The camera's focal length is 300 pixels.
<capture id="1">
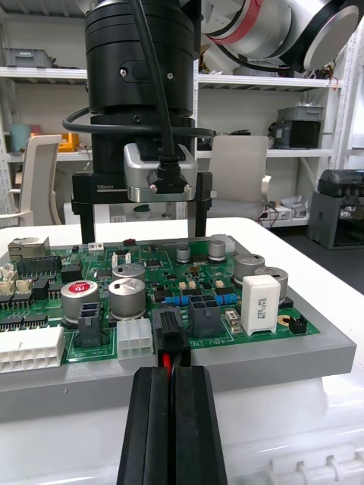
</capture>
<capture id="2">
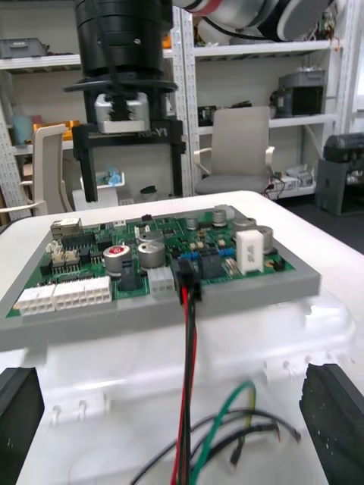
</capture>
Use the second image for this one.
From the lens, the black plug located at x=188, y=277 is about 0.17 m away.
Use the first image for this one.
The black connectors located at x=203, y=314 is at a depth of 0.13 m.
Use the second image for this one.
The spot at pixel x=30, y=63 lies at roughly 2.06 m from the camera.
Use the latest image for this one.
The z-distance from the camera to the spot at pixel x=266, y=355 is 0.20 m.
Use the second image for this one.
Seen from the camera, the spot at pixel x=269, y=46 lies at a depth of 2.47 m.
